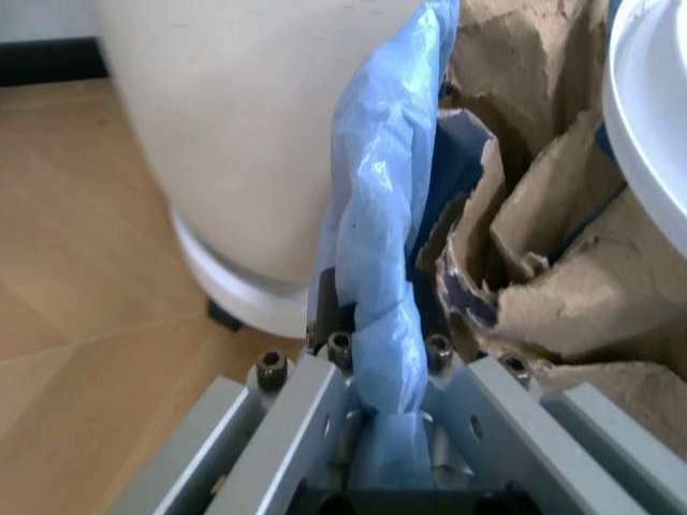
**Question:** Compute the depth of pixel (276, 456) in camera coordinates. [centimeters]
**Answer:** 6.8 centimeters.

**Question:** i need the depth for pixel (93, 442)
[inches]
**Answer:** 16.3 inches.

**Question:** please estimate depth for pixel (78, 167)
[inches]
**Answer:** 23.1 inches.

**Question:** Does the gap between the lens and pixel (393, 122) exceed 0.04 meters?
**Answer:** Yes.

